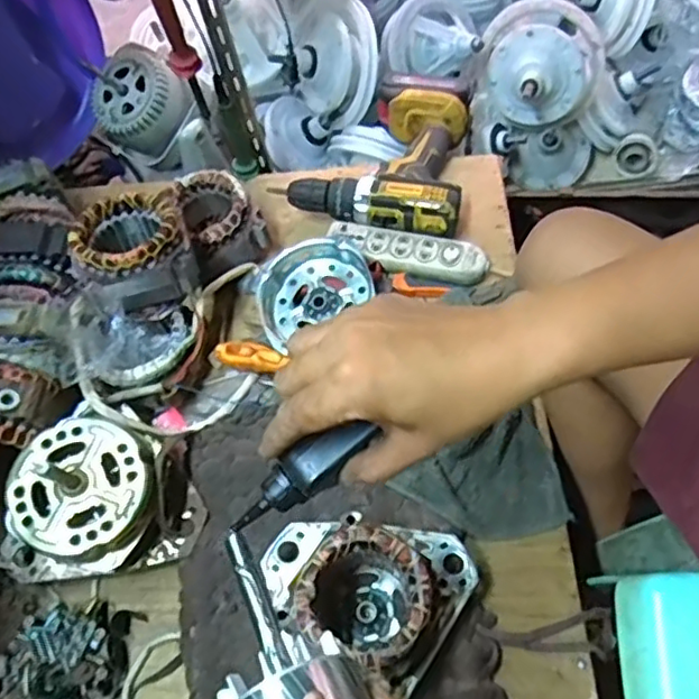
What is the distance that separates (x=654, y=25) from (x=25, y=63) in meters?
0.854

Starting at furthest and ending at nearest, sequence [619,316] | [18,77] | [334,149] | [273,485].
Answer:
[334,149] → [18,77] → [273,485] → [619,316]

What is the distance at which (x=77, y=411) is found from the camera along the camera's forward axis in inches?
25.52

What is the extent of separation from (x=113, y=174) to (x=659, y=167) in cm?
78.9

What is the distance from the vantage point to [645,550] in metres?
0.626

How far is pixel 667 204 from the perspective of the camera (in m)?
0.916

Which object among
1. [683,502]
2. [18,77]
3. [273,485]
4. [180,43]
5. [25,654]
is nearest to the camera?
[273,485]

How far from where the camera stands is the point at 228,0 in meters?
0.864

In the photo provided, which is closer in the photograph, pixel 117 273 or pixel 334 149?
pixel 117 273

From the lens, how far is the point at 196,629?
594 mm

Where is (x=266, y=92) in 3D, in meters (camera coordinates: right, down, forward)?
(-0.120, -0.375, 1.015)

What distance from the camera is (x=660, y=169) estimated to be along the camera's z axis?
990 millimetres

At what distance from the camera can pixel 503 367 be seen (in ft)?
1.053

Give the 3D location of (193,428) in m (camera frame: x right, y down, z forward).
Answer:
(-0.152, 0.076, 0.689)

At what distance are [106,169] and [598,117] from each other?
0.703 meters

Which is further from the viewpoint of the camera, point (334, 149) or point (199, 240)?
point (334, 149)

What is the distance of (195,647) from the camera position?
1.921 ft

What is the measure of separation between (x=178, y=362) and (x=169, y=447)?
82 mm

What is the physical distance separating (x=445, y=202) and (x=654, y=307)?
1.474 ft

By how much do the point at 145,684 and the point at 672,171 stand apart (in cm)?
92.8

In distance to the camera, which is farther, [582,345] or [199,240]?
[199,240]

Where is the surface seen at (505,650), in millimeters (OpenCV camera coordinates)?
(132, 254, 584)

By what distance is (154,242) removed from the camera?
0.644 metres
